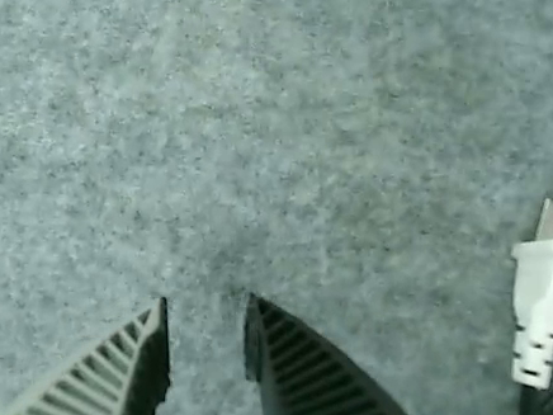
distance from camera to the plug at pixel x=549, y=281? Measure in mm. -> 146 millimetres
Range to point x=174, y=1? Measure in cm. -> 15.8 centimetres
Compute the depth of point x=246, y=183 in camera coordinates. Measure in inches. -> 6.1 inches
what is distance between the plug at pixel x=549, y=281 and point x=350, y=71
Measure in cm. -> 7.3 centimetres
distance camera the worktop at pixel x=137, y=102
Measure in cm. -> 15.3 centimetres
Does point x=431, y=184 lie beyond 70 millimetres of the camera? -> yes
